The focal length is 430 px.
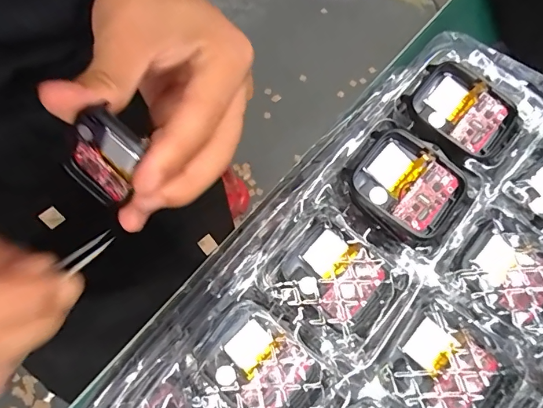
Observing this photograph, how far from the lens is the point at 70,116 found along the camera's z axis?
0.179 m

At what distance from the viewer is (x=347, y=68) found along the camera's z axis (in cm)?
112.7

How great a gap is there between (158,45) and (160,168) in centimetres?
6.6

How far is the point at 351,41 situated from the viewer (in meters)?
1.149

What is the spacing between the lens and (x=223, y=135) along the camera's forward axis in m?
0.207

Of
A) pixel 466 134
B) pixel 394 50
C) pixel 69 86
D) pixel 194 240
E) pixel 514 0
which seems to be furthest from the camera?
pixel 394 50

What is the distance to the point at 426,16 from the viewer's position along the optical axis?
1.171 m

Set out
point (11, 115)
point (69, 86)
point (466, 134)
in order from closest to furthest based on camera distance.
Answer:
point (69, 86) < point (466, 134) < point (11, 115)

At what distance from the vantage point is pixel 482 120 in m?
0.194

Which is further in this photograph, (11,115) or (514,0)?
(11,115)

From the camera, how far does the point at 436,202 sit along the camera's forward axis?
18.1 cm

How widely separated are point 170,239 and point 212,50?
227mm

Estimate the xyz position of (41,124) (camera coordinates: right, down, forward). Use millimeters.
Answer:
(-191, -66, 357)

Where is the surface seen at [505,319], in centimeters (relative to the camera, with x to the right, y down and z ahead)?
(9.4, 4.6, 17.2)

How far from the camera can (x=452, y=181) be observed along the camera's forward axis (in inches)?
7.22

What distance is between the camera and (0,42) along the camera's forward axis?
312 mm

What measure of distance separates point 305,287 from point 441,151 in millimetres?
82

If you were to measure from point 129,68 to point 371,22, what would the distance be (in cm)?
112.3

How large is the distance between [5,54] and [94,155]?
191mm

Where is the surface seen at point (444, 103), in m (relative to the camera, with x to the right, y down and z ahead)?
(0.080, -0.046, 0.197)

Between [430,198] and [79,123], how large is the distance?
0.152 meters

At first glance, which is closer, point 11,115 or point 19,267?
point 19,267

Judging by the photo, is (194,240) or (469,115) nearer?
(469,115)
